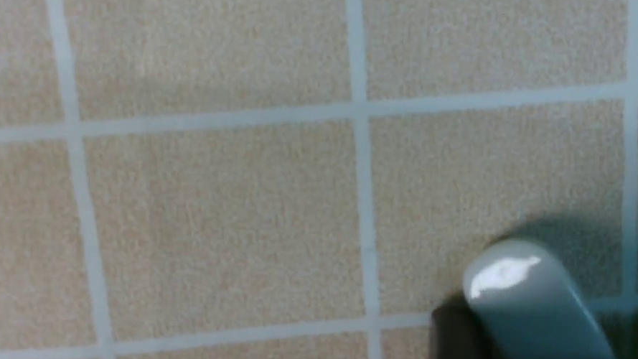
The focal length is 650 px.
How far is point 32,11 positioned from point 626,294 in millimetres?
106

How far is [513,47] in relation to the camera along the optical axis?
0.102 metres

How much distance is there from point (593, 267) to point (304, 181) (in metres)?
0.051

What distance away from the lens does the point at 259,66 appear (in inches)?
3.96

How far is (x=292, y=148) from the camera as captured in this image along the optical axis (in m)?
0.103

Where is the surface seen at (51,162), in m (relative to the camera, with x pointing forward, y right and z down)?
(0.102, -0.041, -0.003)

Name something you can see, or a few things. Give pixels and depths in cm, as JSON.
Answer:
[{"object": "handle", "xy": [528, 325], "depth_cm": 10.0}]

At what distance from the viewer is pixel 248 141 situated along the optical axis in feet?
0.337

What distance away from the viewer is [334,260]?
107 millimetres

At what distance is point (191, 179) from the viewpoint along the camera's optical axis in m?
0.103

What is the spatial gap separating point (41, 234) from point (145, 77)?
30 mm

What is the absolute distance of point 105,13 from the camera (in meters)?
0.098

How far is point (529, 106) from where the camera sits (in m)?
0.104

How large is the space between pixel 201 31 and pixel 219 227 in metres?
0.031

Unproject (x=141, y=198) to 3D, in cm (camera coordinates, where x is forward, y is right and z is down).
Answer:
(10.4, -2.8, 0.3)
